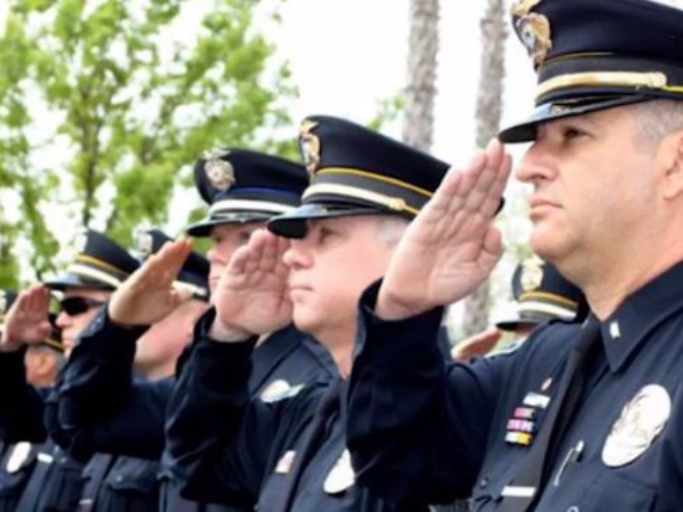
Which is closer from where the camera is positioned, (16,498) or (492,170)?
(492,170)

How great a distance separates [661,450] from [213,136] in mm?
28841

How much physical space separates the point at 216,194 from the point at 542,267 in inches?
62.0

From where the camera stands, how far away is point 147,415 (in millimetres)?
12447

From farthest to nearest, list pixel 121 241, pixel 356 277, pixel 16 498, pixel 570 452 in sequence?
1. pixel 121 241
2. pixel 16 498
3. pixel 356 277
4. pixel 570 452

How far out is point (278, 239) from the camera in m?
9.71

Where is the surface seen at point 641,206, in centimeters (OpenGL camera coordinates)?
(60, 10, -616)

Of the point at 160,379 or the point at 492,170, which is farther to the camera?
the point at 160,379

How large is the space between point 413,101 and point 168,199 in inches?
468

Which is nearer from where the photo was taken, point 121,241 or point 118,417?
point 118,417

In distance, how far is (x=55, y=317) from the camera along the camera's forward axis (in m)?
19.4

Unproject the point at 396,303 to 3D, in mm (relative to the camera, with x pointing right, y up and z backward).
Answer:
(126, -110, -7111)

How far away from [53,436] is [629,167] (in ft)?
25.4

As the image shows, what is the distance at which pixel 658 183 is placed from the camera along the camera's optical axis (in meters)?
6.17

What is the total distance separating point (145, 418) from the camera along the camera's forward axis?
12.4m

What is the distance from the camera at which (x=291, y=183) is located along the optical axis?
12.0 m

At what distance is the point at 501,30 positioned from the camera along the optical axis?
25014mm

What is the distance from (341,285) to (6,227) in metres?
26.9

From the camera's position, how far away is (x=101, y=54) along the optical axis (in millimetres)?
34269

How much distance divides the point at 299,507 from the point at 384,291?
1.55m

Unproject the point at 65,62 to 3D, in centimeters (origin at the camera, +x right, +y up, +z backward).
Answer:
(-311, 218, -3466)

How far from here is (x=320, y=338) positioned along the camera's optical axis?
8.94m

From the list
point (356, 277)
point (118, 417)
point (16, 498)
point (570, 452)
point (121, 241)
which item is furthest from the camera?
point (121, 241)
